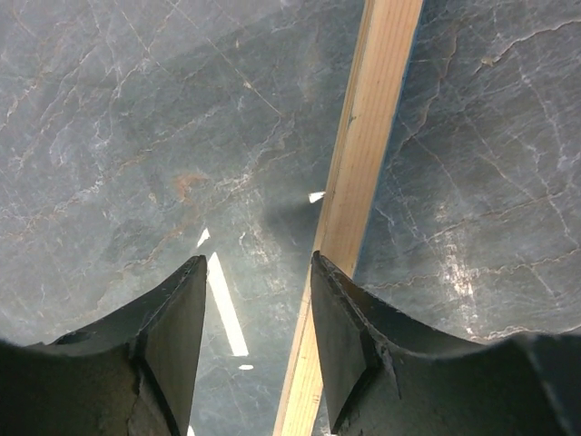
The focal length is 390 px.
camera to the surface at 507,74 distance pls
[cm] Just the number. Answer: 14
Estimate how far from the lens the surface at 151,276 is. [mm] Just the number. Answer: 204
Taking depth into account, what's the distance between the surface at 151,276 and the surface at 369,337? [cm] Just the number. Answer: 16
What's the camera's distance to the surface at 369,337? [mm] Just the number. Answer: 74
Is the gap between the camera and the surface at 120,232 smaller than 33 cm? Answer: Yep.
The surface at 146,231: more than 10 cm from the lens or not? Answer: Yep.
